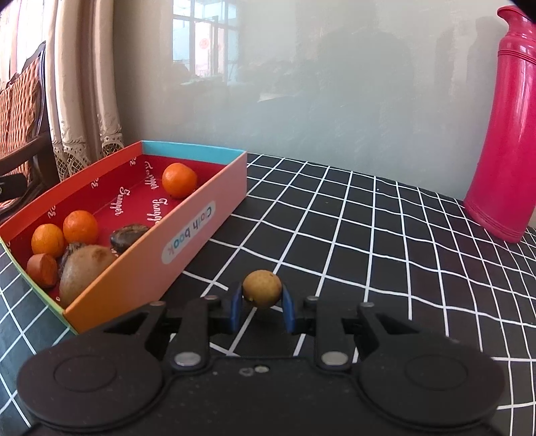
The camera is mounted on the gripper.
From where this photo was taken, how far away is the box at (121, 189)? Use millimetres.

about 299 millimetres

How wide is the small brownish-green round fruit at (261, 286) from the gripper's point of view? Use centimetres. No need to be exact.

about 2 centimetres

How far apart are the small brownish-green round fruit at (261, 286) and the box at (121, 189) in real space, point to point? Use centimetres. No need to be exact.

about 27 centimetres

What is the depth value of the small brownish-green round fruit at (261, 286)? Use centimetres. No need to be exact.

about 13 centimetres

